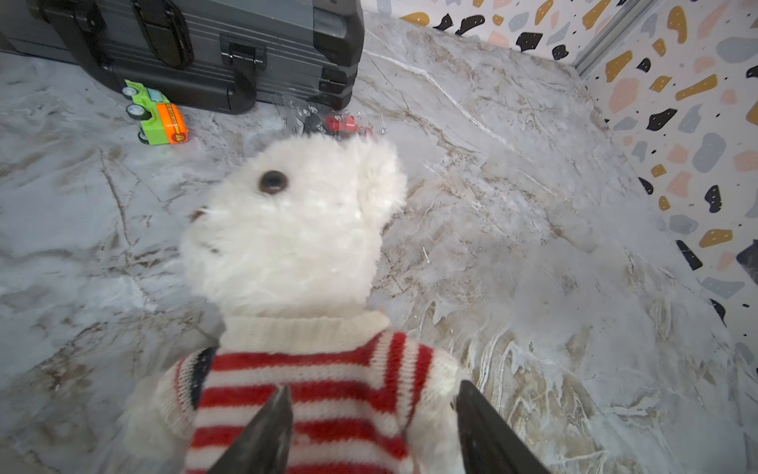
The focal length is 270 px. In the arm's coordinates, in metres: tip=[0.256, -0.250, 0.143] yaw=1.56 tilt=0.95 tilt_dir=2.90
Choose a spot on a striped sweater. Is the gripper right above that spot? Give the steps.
Striped sweater: pixel (306, 366)
Going straight down, the gripper lands at: (348, 399)
Offset right in the picture ≈ -0.020 m
Offset up in the picture ≈ 0.014 m
Picture right, in the arm's axes = (cos(yaw), sin(yaw)) = (cos(1.56), sin(1.56)) = (0.011, 1.000)
Picture up, in the arm's axes = (-sin(yaw), cos(yaw)) = (-1.000, 0.011)
Move = offset right × picture right + offset up × picture up = -0.020 × (0.011, 1.000) + 0.014 × (-1.000, 0.011) = (-0.014, -0.020) m
Goal = tip + move = (0.256, -0.250) + (-0.014, -0.020) = (0.242, -0.270) m
Length of the move = √((-0.014)² + (-0.020)²) = 0.024 m
Lined up (within 0.02 m)? 0.024 ≥ 0.02, so no
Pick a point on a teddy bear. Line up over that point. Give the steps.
Teddy bear: pixel (287, 230)
Going straight down, the gripper lands at: (348, 399)
Offset right in the picture ≈ -0.038 m
Offset up in the picture ≈ 0.075 m
Picture right, in the arm's axes = (cos(yaw), sin(yaw)) = (cos(1.56), sin(1.56)) = (0.011, 1.000)
Picture up, in the arm's axes = (-sin(yaw), cos(yaw)) = (-1.000, 0.011)
Move = offset right × picture right + offset up × picture up = -0.038 × (0.011, 1.000) + 0.075 × (-1.000, 0.011) = (-0.075, -0.037) m
Goal = tip + move = (0.256, -0.250) + (-0.075, -0.037) = (0.181, -0.287) m
Length of the move = √((-0.075)² + (-0.037)²) = 0.084 m
Lined up to begin with (within 0.02 m)? 0.084 ≥ 0.02, so no
